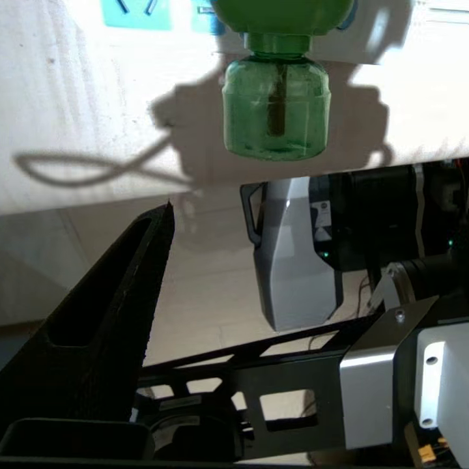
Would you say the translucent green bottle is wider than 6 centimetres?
no

